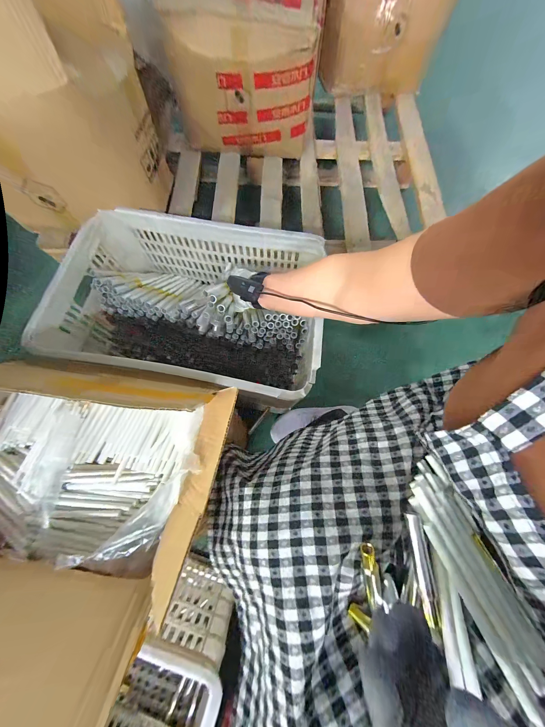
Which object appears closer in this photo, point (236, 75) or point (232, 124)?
point (236, 75)

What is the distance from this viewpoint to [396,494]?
0.252 metres

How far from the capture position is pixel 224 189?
35.55 inches

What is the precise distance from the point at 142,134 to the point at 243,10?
0.347m

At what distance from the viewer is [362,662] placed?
21.3 centimetres

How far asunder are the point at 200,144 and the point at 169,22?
10.12 inches

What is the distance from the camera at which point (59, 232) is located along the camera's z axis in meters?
0.611

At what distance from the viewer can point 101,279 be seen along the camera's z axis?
50.7cm

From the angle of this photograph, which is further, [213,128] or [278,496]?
[213,128]

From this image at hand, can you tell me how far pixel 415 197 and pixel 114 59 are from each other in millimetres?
966

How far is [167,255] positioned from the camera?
61.4 cm

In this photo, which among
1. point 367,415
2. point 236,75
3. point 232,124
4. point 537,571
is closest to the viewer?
point 537,571

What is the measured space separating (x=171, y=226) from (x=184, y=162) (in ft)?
1.572

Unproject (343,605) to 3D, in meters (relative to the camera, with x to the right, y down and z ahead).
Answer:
(0.071, 0.242, 0.236)

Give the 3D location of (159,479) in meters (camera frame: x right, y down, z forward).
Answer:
(-0.204, 0.208, 0.423)

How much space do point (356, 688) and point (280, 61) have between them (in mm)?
1059

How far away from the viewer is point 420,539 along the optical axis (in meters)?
0.234

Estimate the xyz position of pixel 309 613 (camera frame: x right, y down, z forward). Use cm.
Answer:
(3.2, 21.8, 20.5)

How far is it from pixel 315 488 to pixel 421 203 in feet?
3.499

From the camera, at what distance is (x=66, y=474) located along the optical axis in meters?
0.417

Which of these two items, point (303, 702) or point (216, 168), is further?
point (216, 168)

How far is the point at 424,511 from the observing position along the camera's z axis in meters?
0.245

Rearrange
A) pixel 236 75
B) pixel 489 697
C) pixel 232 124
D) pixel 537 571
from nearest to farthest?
pixel 537 571 → pixel 489 697 → pixel 236 75 → pixel 232 124
